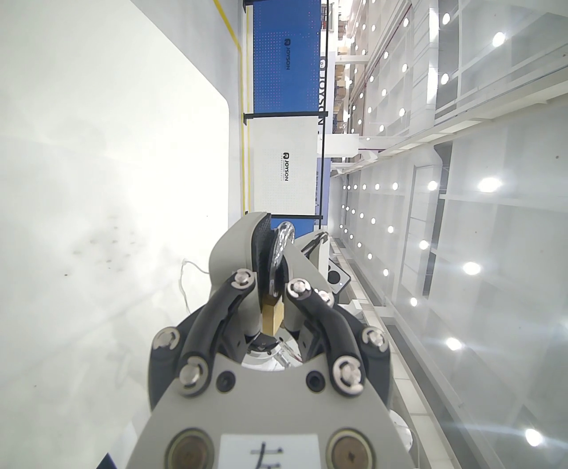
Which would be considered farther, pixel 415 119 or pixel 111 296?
pixel 415 119

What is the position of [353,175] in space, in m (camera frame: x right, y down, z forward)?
(3.080, -2.354, 8.424)

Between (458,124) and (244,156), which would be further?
(458,124)

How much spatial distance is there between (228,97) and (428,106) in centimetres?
576.5

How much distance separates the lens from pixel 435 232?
5616 mm

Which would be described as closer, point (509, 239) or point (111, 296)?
point (111, 296)

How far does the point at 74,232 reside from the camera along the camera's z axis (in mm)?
211

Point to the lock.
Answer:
[270,315]

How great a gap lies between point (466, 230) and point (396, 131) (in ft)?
12.125

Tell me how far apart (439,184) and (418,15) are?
471.6cm

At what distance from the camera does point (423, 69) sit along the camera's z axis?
17.450 feet

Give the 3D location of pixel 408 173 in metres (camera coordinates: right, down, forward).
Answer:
(4.052, -1.857, 6.364)

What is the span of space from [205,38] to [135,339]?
227.8 cm

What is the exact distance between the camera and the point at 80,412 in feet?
0.735

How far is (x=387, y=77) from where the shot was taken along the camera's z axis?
6.533 meters

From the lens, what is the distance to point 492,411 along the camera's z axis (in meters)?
3.813

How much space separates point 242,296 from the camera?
0.316 feet

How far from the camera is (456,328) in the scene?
4.764 meters
